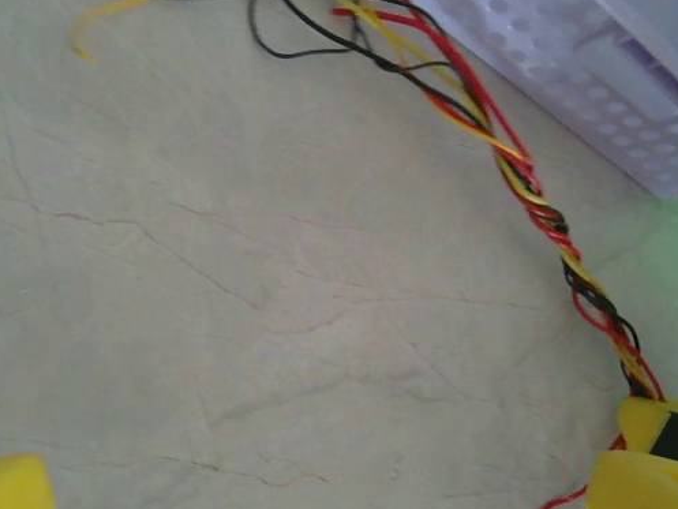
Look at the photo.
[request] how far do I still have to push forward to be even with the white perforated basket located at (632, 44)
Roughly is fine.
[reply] 18cm
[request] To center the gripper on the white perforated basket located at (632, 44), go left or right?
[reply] Right
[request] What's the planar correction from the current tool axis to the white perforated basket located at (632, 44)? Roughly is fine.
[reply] 14cm right, 6cm up
